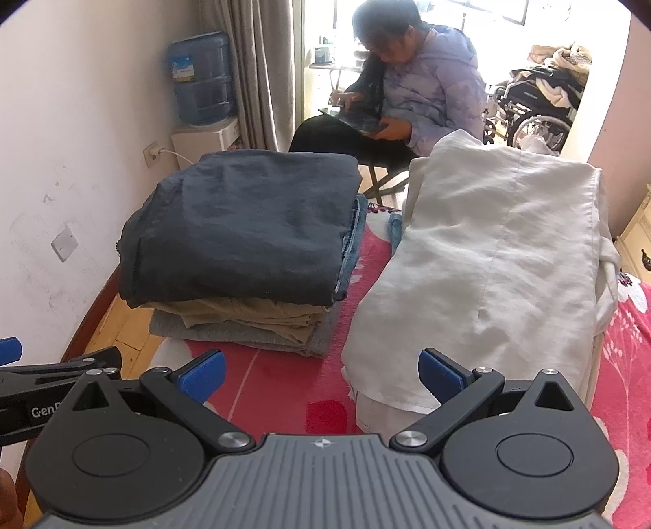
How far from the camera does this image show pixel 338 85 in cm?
155.9

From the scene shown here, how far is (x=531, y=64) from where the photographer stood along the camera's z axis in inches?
42.29

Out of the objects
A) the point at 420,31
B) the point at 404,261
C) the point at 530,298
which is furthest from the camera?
the point at 420,31

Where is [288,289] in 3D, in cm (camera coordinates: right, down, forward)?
(-2.9, 0.7, 23.9)

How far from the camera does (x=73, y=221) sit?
27.07 inches

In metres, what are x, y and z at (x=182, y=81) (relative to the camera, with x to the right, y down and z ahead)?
(-0.528, -0.731, 0.851)

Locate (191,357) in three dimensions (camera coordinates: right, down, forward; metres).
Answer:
(-0.160, 0.091, 0.328)

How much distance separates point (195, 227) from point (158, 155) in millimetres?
1015

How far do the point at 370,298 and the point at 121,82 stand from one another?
106.6 cm

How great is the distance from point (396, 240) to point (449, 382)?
33.6 centimetres

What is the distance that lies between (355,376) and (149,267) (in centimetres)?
21.6

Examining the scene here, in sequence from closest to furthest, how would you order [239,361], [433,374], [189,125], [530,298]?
[433,374] → [530,298] → [239,361] → [189,125]

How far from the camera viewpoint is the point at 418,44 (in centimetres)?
64.3

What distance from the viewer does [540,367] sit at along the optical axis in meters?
0.162

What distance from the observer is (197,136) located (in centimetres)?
101.5

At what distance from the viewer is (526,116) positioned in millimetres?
1212

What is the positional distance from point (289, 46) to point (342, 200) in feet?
3.519

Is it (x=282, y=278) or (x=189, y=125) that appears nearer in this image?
(x=282, y=278)

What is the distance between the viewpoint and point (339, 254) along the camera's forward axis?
257mm

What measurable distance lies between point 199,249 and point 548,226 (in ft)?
1.048

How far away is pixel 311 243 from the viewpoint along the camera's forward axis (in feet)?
0.860

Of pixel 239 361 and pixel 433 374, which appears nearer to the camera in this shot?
pixel 433 374
